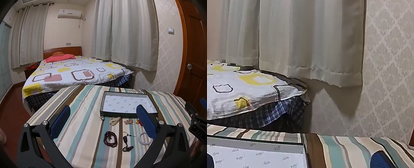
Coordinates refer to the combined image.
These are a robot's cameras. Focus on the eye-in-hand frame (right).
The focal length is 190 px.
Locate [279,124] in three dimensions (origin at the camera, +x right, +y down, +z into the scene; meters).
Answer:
(-0.185, 0.244, 1.135)

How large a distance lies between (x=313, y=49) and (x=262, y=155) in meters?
0.794

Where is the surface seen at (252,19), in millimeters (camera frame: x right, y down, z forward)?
(-462, -536, 1471)

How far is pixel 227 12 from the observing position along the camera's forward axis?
1.738 metres

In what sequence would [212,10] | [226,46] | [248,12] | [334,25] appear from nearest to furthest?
1. [334,25]
2. [248,12]
3. [226,46]
4. [212,10]

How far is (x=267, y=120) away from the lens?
106.4 centimetres

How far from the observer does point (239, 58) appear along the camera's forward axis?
1.563 metres

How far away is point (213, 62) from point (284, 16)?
1.266 m

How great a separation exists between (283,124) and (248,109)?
0.298 m

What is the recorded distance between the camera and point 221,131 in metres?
0.623

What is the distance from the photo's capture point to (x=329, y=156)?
53.2cm

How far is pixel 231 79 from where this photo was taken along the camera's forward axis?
3.876 ft

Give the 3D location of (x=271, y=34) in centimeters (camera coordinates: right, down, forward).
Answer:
(-27.8, -36.2, 135.4)

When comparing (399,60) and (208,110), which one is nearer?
(208,110)

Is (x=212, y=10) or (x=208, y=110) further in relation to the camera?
(x=212, y=10)

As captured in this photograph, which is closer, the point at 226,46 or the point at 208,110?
the point at 208,110

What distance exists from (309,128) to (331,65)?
0.501 m

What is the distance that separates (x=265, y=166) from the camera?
0.451 metres

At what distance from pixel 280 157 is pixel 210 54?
248.1 centimetres

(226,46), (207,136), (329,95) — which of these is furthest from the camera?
(226,46)

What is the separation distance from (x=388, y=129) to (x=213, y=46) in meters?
2.379

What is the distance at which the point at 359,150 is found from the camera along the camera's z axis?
575 mm

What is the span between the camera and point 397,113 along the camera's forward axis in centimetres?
90.9
